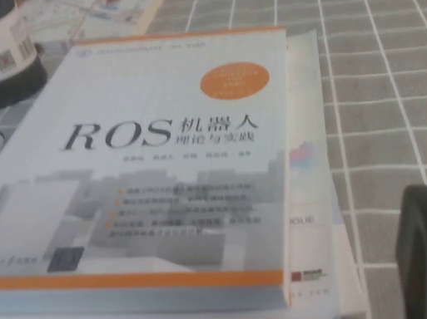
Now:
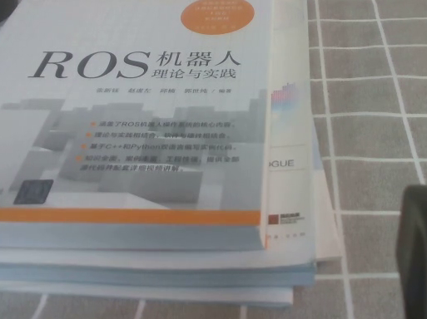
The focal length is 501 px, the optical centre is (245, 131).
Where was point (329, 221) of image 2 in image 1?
[352, 277]
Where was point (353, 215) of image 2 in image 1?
[376, 268]
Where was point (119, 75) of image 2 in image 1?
[144, 143]
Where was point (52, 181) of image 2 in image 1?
[82, 248]
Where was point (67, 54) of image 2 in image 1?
[95, 126]
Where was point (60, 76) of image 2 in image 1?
[89, 147]
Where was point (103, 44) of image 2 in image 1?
[128, 114]
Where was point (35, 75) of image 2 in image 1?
[66, 147]
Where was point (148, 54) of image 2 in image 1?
[170, 122]
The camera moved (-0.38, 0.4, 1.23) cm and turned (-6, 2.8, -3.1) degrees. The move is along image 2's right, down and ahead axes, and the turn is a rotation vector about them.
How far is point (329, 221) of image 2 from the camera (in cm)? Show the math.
Match in image 1: (352, 277)
Lens distortion: small
With the camera's turn undone = (352, 277) rotated by (6, -2.8, 3.1) degrees = (318, 225)
Disparity in x = 318 - 329 = -11 px
Pixels from centre = 318 - 245 = 73 px
Depth = (focal length × move right - pixels from centre × move ahead) / disparity = (501 × (-0.38) - 73 × 1.23) / (-11) = (-190.38 - 89.79) / (-11) = -280.17 / (-11) = 25.5 cm
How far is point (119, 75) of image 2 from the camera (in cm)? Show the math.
Match in image 1: (144, 143)
Lens distortion: small
With the camera's turn undone = (144, 143) rotated by (6, -2.8, 3.1) degrees = (119, 84)
Disparity in y = 84 - 75 = 9 px, too small to triangulate
Depth by eye ≈ 30.0 cm
